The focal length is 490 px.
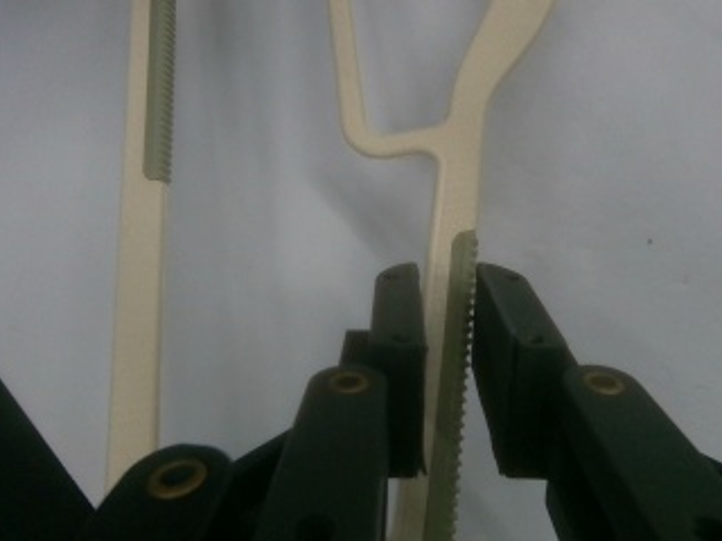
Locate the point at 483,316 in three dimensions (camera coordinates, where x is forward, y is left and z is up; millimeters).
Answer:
(85, -22, -8)

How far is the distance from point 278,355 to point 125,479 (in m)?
0.092

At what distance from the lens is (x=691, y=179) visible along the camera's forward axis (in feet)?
0.484

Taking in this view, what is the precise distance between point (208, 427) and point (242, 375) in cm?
1.7

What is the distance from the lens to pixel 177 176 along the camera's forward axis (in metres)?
0.164

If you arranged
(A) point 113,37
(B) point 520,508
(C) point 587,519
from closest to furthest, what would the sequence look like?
(C) point 587,519 → (B) point 520,508 → (A) point 113,37

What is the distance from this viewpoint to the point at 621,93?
0.510ft

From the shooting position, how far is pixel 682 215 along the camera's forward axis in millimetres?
145

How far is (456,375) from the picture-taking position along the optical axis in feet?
0.285

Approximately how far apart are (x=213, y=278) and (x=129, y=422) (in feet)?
0.226

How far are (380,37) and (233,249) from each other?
8.7cm

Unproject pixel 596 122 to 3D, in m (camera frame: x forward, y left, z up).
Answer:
(0.154, -0.077, 0.048)

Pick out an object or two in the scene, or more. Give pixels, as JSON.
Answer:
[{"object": "hanger", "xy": [463, 170]}]

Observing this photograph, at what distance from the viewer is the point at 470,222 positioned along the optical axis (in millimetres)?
95

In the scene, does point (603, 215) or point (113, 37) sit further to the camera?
point (113, 37)

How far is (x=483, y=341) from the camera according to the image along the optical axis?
8.4cm

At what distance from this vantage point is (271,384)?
14.6 cm

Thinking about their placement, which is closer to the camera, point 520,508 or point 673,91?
point 520,508
